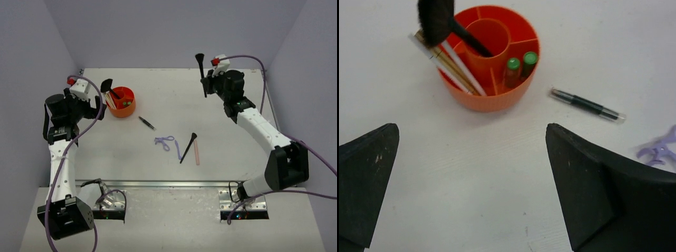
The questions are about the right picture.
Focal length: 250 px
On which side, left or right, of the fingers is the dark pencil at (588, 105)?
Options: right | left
right
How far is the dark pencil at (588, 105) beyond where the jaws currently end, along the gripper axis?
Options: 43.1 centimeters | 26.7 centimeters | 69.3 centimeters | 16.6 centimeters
16.6 centimeters
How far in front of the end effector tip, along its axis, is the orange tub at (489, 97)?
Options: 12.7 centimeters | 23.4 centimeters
12.7 centimeters
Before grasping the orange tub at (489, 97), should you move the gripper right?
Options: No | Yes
Yes
